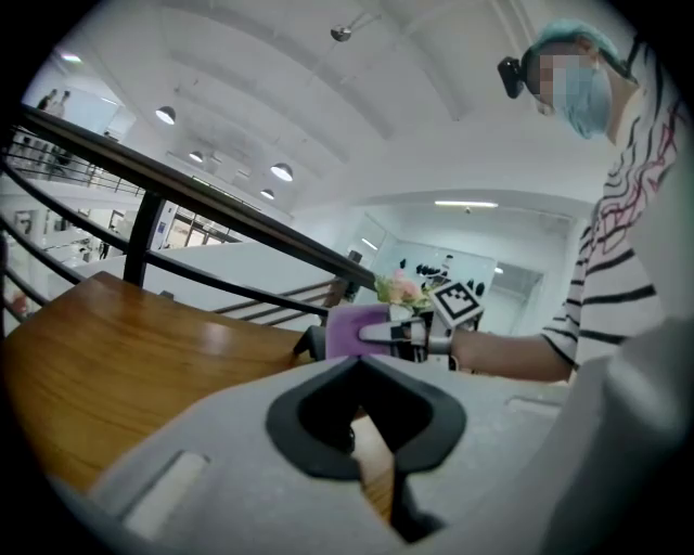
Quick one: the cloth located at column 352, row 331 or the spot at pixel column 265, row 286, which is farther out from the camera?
The spot at pixel column 265, row 286
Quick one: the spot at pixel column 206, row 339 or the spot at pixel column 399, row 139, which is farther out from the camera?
The spot at pixel column 399, row 139
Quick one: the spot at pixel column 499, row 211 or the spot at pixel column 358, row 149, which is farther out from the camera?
The spot at pixel column 358, row 149
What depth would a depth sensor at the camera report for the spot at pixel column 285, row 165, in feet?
10.8 feet
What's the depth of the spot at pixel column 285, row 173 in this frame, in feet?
11.0 feet
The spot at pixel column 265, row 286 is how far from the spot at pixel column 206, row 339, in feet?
5.5 feet
